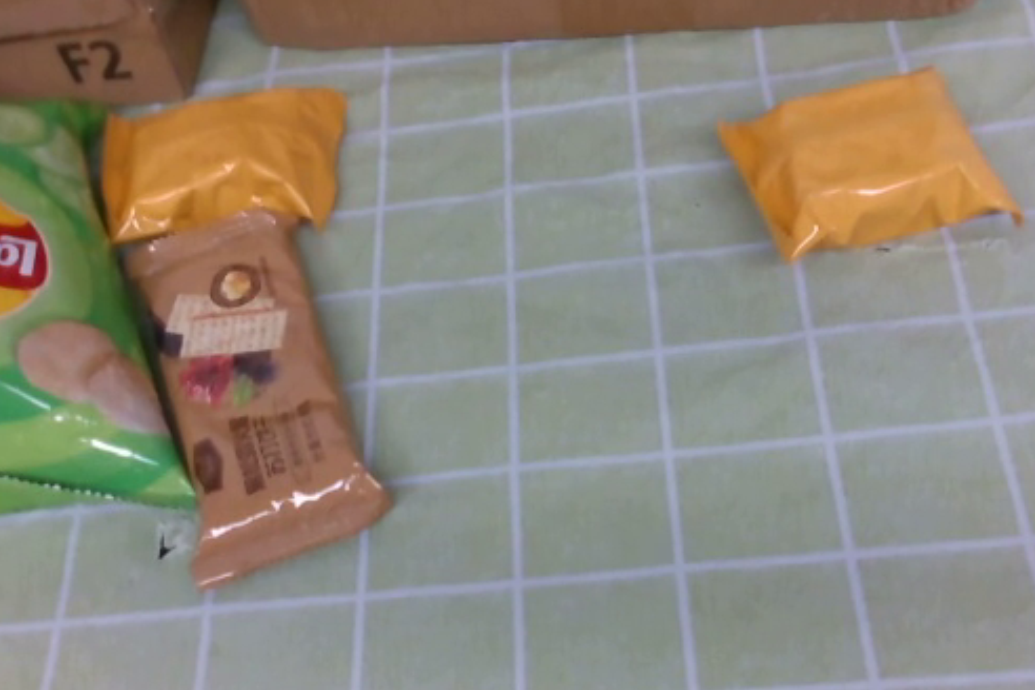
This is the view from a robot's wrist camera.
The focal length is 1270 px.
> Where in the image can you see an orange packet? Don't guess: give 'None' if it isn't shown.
x=867, y=156
